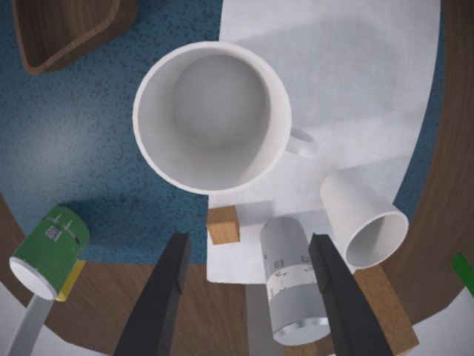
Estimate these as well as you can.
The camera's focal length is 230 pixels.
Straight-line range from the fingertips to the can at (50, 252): 23.3 centimeters.
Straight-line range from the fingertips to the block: 10.9 centimeters.
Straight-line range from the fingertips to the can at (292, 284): 8.7 centimeters.
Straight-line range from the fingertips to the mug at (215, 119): 12.1 centimeters.
